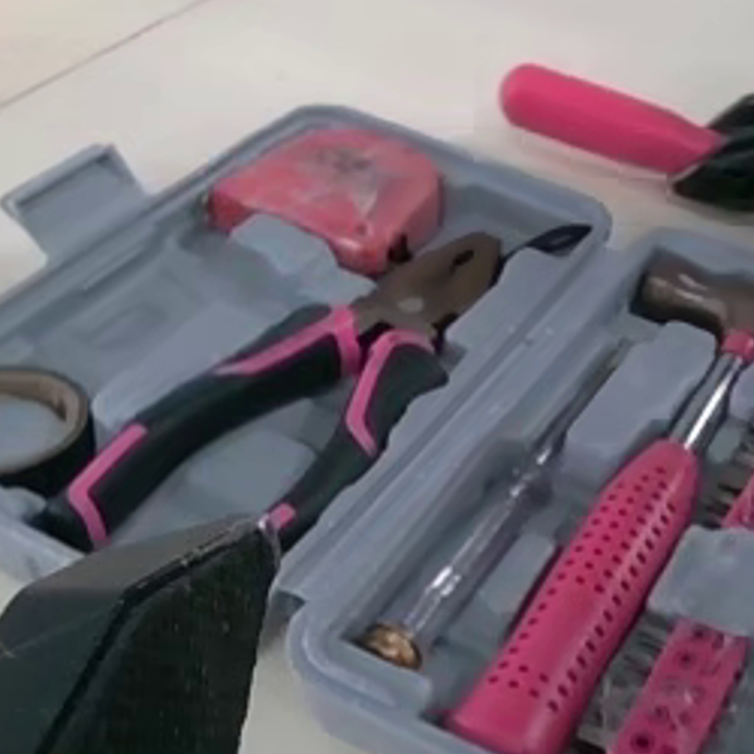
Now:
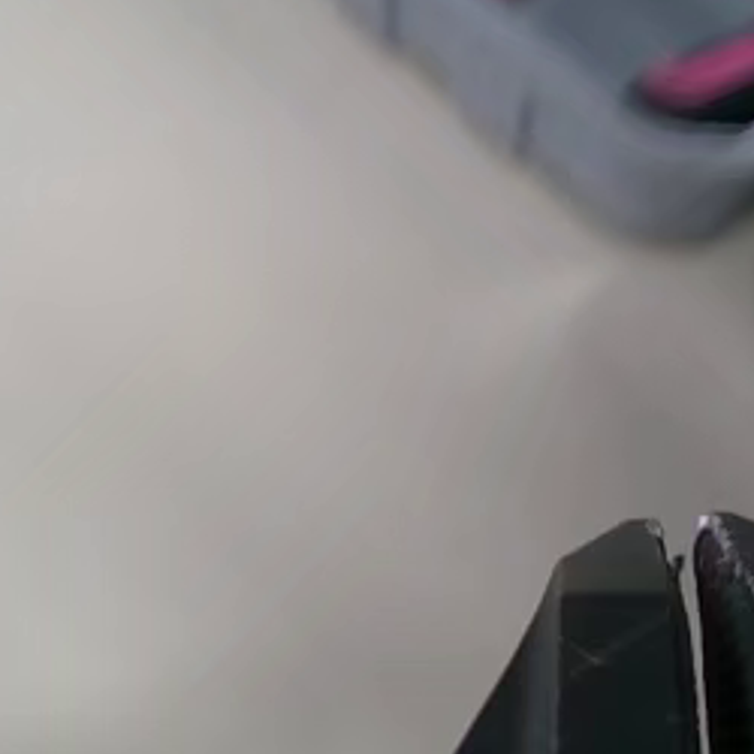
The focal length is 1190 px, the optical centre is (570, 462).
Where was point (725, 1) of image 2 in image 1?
[242, 504]
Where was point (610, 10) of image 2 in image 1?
[172, 532]
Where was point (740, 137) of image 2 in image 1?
hidden
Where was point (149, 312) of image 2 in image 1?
out of view
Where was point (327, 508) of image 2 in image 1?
out of view
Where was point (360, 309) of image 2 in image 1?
out of view
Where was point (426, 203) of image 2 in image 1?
hidden
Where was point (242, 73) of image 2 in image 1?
out of view
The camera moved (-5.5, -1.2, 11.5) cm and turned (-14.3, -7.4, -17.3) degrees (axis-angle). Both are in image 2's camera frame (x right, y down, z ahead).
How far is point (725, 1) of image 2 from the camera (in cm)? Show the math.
In image 1: (242, 504)
Lens distortion: small
Corrected for the turn = (242, 504) rotated by (14.3, 7.4, 17.3) degrees = (441, 132)
Parallax in x = 441 - 725 = -284 px
Pixels from centre = 441 - 570 = -129 px
Depth = (focal length × move right - pixels from centre × move ahead) / parallax = (1190 × (-5.5) - (-129) × 11.5) / (-284) = (-6545 - (-1483.5)) / (-284) = -5061.5 / (-284) = 17.8 cm
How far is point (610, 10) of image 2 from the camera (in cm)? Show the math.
In image 1: (172, 532)
Lens distortion: small
Corrected for the turn = (172, 532) rotated by (14.3, 7.4, 17.3) degrees = (369, 140)
Parallax in x = 369 - 610 = -241 px
Pixels from centre = 369 - 570 = -201 px
Depth = (focal length × move right - pixels from centre × move ahead) / parallax = (1190 × (-5.5) - (-201) × 11.5) / (-241) = (-6545 - (-2311.5)) / (-241) = -4233.5 / (-241) = 17.6 cm
